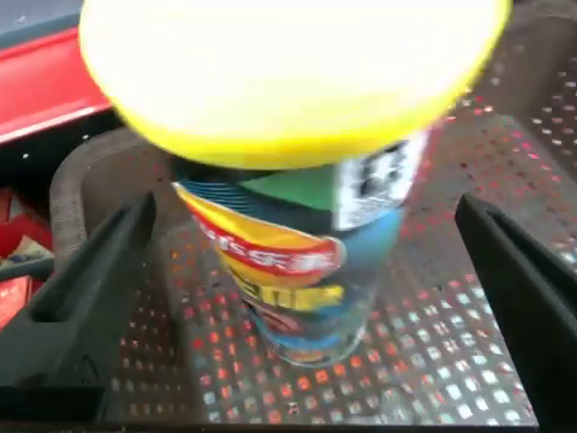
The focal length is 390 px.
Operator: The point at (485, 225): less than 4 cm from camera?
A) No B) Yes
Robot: A) No
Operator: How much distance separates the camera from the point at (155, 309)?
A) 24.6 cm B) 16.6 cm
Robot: A) 24.6 cm
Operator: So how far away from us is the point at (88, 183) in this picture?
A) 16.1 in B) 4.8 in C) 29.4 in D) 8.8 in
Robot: D) 8.8 in
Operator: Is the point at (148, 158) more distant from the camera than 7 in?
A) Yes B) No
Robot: A) Yes
